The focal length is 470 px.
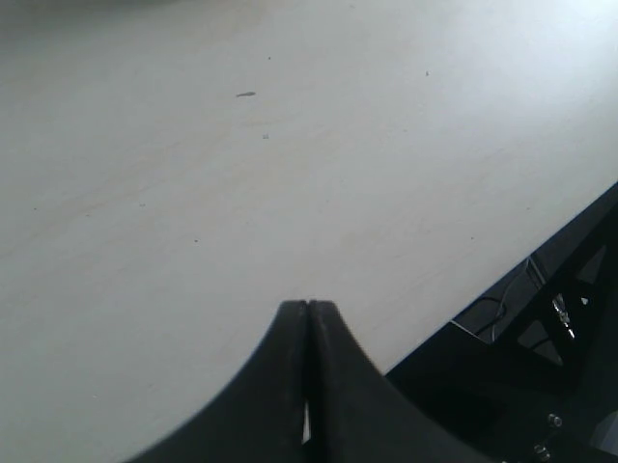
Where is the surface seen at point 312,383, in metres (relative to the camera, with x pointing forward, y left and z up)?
(0.099, -0.001, -0.036)

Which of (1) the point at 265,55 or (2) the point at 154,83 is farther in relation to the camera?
(1) the point at 265,55

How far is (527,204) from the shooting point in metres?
0.392

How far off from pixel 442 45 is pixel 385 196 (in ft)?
0.459

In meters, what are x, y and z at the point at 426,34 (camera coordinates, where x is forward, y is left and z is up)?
(0.387, -0.096, 0.142)

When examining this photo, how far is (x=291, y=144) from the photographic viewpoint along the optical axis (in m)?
0.334

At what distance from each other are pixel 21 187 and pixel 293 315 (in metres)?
0.239

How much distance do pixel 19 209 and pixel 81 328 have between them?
0.077m

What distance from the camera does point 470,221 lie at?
1.219 ft

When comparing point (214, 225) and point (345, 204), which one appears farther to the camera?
point (345, 204)

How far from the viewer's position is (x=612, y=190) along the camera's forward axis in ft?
1.410

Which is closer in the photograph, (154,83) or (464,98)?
(154,83)

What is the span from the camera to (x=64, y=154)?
287 mm

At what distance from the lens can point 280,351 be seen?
0.294ft

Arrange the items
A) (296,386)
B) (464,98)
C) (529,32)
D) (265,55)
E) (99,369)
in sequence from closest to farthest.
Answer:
(296,386) → (99,369) → (265,55) → (464,98) → (529,32)

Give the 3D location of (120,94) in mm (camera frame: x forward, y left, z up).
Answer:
(303, 118, 74)

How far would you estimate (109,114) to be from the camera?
29.9 cm

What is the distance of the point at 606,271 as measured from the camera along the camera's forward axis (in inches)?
17.40

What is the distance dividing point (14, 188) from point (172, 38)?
136 mm

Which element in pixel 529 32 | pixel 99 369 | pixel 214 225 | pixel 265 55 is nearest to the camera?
pixel 99 369

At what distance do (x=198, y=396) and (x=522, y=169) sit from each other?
305mm

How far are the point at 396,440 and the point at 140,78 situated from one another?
0.296 m

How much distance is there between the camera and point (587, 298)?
1.509 feet
